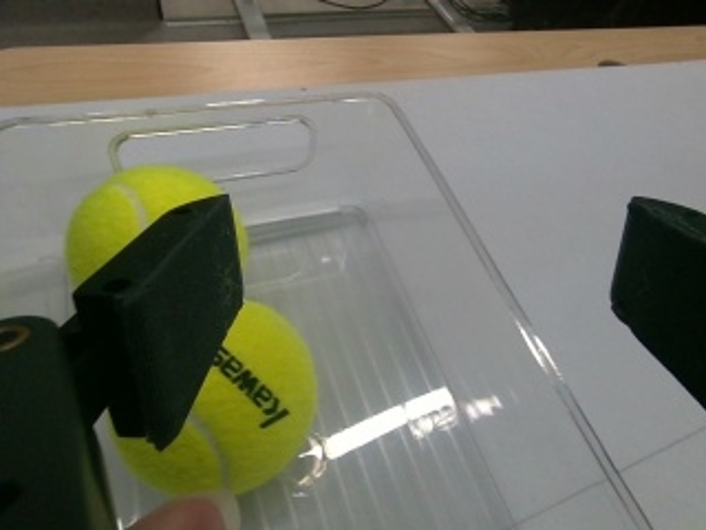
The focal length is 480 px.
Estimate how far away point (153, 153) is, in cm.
24.0
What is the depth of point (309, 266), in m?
0.243
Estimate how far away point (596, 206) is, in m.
0.324
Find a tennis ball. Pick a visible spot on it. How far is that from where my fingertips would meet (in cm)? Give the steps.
Where the fingertips would meet: at (417, 244), depth: about 10.8 cm
Tennis ball: at (144, 191), depth: about 17.2 cm
Forward = object depth - fingertip depth = 17.2 - 10.8 = 6.4 cm
Right of the fingertips: about -9.6 cm
Down from the fingertips: about -2.2 cm
Straight-line distance = sqrt(forward^2 + right^2 + down^2) = sqrt(6.4^2 + (-9.6)^2 + (-2.2)^2) = 11.7 cm
